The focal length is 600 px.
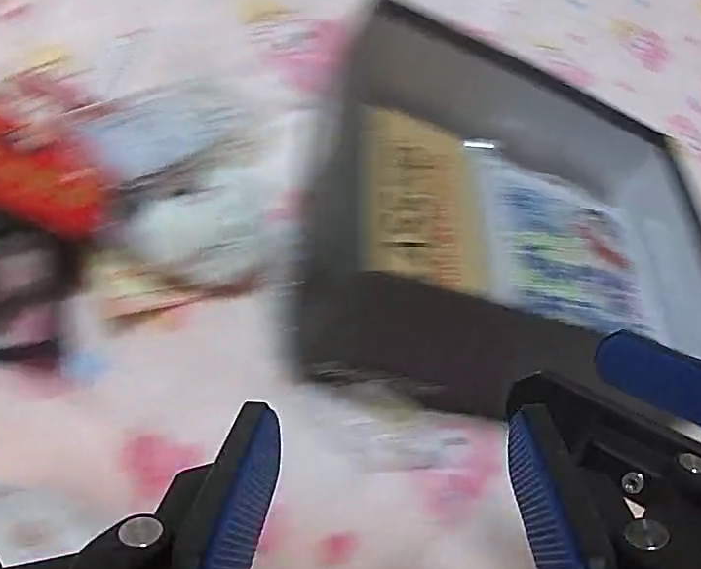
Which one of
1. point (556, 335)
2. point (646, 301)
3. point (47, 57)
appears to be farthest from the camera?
point (646, 301)

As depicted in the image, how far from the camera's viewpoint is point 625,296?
42.0cm

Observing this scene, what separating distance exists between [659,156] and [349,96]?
0.305 meters

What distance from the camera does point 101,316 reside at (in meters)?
0.278

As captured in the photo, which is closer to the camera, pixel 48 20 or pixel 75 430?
pixel 75 430

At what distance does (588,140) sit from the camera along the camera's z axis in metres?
0.466

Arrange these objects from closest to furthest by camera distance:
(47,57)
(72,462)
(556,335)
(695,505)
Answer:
(695,505) → (72,462) → (556,335) → (47,57)

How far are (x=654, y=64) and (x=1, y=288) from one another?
811 millimetres

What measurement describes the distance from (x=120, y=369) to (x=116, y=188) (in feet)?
0.298

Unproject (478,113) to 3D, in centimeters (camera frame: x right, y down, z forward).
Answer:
(9.8, -13.3, 44.5)

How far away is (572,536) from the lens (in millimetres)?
78

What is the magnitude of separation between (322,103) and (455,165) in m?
0.105

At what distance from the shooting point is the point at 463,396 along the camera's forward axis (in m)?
0.331

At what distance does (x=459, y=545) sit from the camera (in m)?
0.291

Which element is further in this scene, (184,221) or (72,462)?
(184,221)

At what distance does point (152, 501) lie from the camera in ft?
0.807

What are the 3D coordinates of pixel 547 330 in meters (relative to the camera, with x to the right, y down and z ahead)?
(0.093, 0.022, 0.272)

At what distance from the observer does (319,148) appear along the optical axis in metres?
0.366

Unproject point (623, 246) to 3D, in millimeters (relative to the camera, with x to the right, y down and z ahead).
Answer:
(221, -30, 450)

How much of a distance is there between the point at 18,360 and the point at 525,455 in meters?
0.235

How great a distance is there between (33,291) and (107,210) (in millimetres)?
54

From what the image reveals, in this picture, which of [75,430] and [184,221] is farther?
[184,221]

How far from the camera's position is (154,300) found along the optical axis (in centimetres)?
29.1
